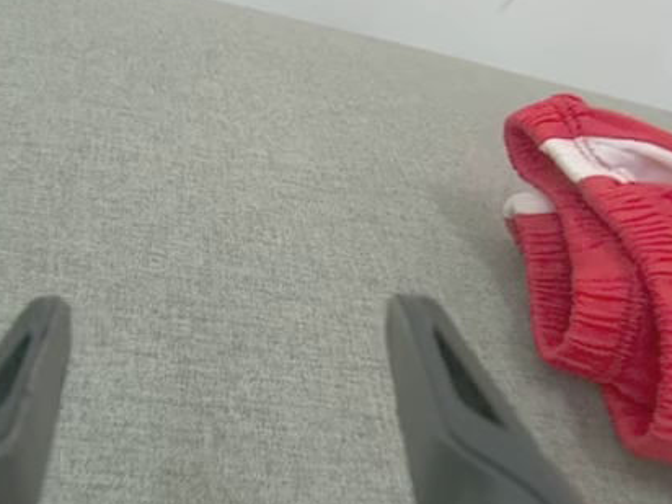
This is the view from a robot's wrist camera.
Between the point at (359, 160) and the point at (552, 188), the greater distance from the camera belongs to the point at (359, 160).
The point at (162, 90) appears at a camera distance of 279 millimetres.
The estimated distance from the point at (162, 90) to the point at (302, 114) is 54 millimetres.
